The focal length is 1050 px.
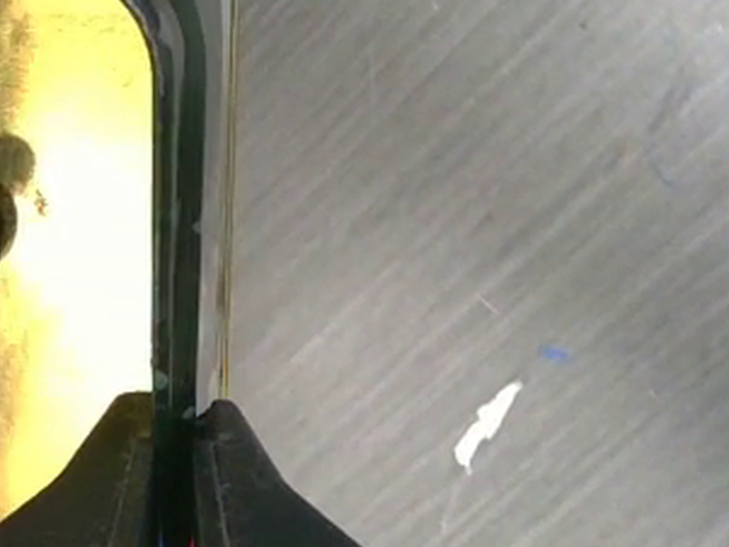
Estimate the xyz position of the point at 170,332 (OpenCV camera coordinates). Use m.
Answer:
(-0.023, 0.007, 0.121)

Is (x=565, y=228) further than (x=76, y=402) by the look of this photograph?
Yes

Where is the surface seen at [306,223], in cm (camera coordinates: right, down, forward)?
(-1.7, -1.4, 29.1)

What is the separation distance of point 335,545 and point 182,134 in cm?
4.8

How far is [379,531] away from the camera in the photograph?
1.040 ft

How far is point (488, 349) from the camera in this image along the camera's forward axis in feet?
0.98

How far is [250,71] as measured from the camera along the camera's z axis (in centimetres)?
27.9

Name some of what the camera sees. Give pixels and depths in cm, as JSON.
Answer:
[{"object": "shallow gold square tin", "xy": [182, 64], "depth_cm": 11.1}]

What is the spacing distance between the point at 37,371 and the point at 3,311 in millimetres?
12

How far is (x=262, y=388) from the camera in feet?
1.00

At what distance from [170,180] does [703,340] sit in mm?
216

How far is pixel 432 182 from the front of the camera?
287 millimetres

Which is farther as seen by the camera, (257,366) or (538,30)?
(257,366)

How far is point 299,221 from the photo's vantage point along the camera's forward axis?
11.44 inches

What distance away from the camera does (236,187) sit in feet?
0.94

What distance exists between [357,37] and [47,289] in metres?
0.14

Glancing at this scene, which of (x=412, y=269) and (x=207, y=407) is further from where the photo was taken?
(x=412, y=269)

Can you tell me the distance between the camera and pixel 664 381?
0.992ft
